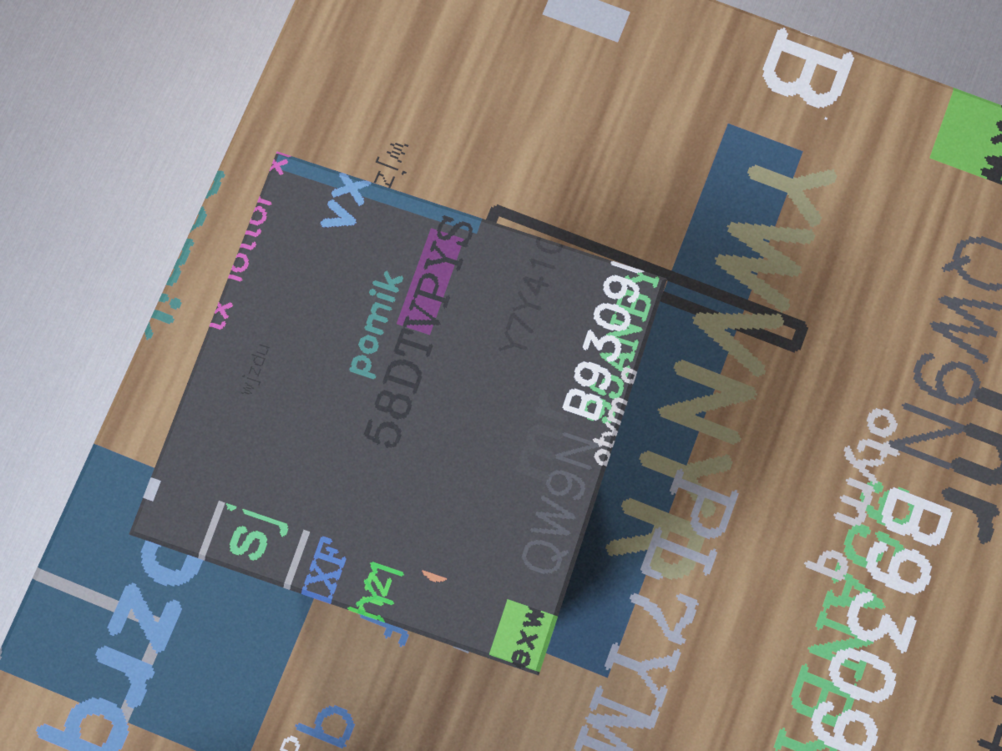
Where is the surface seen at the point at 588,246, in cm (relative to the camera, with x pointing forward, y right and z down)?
(42.6, 2.8, -4.2)

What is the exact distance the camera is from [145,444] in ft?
1.358

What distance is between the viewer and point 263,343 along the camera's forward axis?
0.730ft

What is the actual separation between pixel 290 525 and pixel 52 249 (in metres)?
1.143

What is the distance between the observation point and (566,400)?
8.71 inches

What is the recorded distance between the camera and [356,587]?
21.5cm

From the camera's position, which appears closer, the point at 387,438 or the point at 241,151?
the point at 387,438

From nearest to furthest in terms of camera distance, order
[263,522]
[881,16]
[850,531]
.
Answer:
1. [263,522]
2. [850,531]
3. [881,16]

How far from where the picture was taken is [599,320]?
0.224 meters

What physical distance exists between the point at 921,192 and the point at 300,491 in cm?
28.4

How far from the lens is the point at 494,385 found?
0.222 metres

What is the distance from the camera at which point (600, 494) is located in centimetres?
41.2

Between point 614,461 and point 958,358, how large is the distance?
116 mm

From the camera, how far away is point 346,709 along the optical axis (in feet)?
1.312

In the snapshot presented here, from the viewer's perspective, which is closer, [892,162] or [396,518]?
[396,518]

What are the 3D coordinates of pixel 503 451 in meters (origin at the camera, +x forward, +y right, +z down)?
(0.220, 0.000, 0.013)

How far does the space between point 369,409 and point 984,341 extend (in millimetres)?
268
